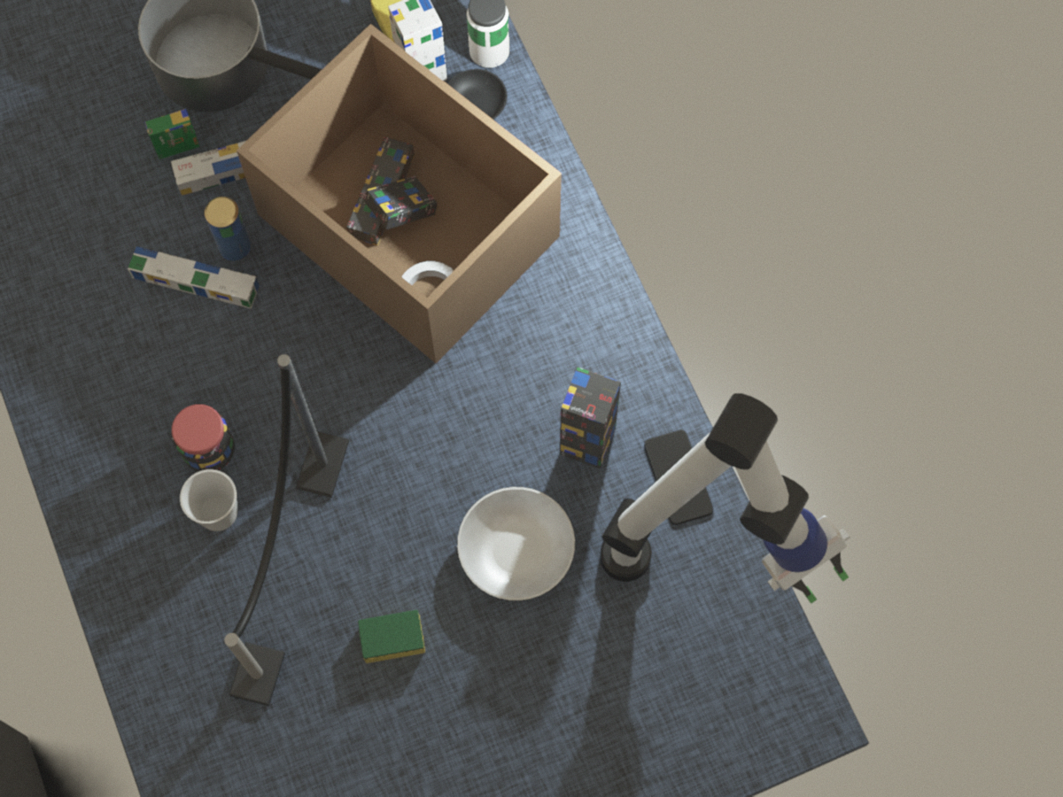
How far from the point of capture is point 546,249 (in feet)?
9.352

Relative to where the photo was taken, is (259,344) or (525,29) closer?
(259,344)

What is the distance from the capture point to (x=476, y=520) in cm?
266.8

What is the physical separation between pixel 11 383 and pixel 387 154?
70.7 centimetres

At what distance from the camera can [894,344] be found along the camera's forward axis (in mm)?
3801

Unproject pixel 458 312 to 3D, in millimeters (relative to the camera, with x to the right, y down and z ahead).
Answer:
(-113, -134, 2705)

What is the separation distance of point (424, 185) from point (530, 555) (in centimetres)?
65.9

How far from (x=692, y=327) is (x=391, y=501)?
1.287 metres

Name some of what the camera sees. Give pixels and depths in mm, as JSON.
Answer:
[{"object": "can", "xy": [228, 228], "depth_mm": 2741}, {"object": "box", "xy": [193, 277], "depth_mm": 2801}]

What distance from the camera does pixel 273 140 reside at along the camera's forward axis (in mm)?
2721

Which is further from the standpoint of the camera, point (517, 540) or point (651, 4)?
point (651, 4)

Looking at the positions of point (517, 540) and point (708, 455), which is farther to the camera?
point (517, 540)

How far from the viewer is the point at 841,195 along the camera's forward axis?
12.887ft

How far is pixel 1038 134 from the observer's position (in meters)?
3.980

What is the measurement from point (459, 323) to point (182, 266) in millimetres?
461

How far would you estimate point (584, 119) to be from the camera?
4.000m

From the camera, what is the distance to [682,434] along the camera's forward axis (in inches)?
107.64

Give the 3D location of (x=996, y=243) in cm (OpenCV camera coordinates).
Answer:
(103.5, -34.6, 388.4)
